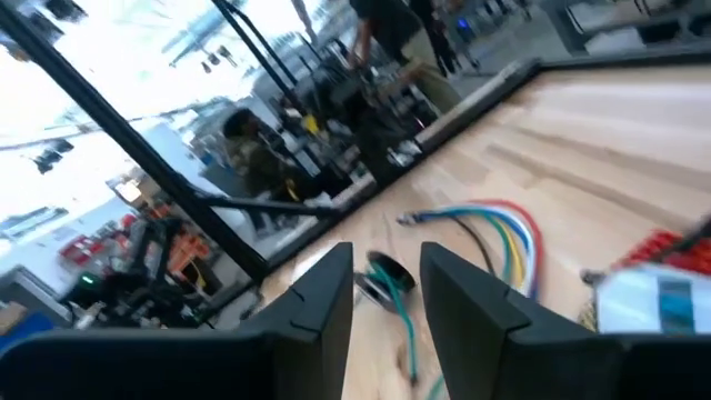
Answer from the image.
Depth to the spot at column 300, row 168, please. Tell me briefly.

Around 253.8 cm.

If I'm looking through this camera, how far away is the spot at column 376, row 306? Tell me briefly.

Maybe 43.9 cm.

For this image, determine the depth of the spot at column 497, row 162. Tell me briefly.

53.0 cm, roughly.

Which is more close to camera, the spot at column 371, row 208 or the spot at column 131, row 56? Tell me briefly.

Going with the spot at column 371, row 208.

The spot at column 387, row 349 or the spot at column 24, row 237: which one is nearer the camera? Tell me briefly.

The spot at column 387, row 349 is closest.

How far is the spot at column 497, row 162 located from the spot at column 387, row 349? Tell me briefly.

They're about 31.7 cm apart.

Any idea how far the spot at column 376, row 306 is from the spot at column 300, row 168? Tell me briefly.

Estimated: 216.4 cm.

